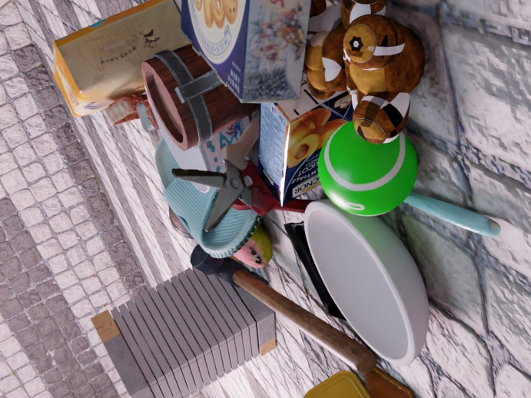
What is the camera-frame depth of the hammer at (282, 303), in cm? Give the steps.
Opposite edges: (193, 251), (376, 365)
Real span parallel to the image plane ≈ 26.6 cm
Span in the image = √((376 - 193)² + (365 - 251)²) = 216 px
Focal length ≈ 710 px
Distance from the camera = focal length × real span / span in the image = 710 × 26.6 / 216 = 87.4 cm
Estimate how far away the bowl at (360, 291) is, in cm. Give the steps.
Opposite edges: (316, 201), (410, 362)
Real span parallel to the image plane ≈ 15.3 cm
Span in the image = √((410 - 316)² + (362 - 201)²) = 186 px
Distance from the camera = focal length × real span / span in the image = 710 × 15.3 / 186 = 58.4 cm
